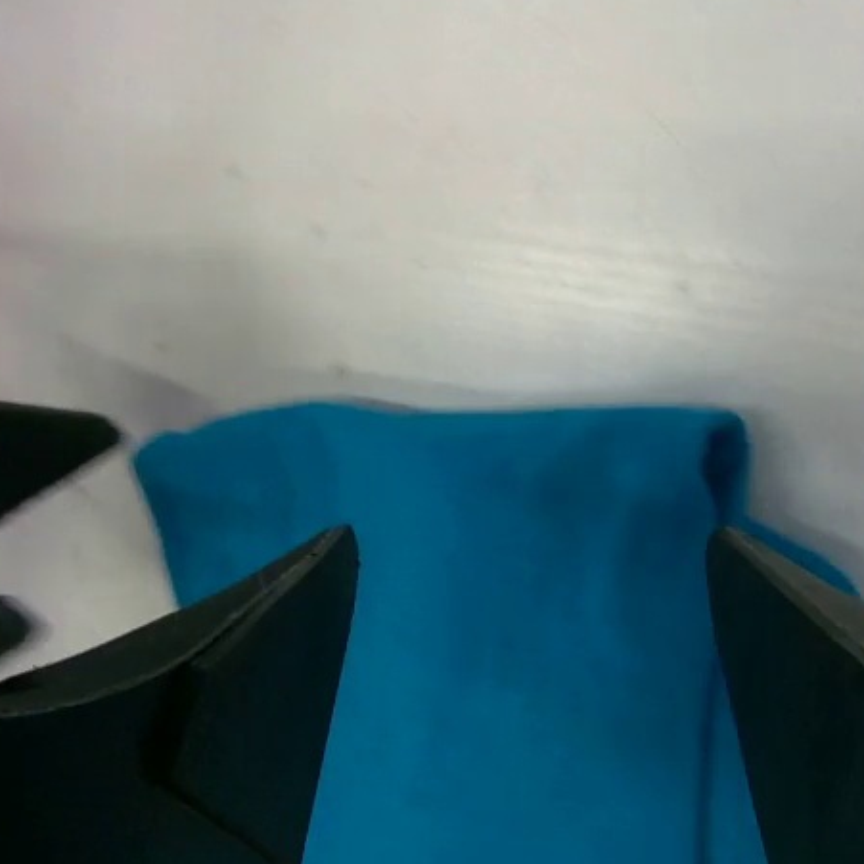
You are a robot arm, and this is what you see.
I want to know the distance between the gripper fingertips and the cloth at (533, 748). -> 87 mm from the fingertips.
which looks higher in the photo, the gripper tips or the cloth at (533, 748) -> In the photo, the gripper tips appear higher than the cloth at (533, 748).
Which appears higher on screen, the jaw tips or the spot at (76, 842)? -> In the photo, the jaw tips appear higher than the spot at (76, 842).
